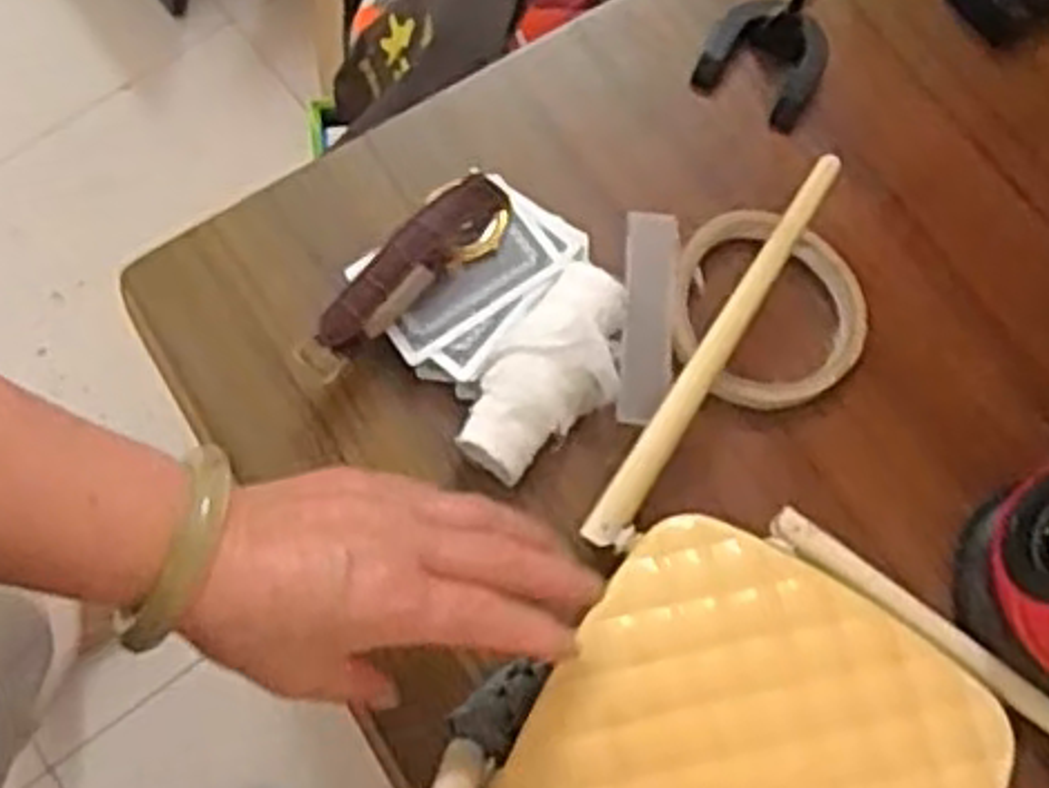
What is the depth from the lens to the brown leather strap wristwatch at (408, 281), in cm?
57.7
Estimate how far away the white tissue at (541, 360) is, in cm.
57.1
